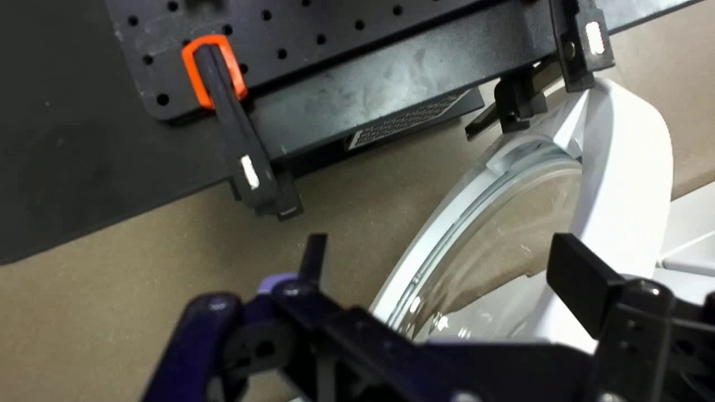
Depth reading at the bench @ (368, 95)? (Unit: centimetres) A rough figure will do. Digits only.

26

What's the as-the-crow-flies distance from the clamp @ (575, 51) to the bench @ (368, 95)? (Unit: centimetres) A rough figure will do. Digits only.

12

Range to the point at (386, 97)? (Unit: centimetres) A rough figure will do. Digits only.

26

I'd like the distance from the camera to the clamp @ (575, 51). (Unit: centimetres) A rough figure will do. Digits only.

24

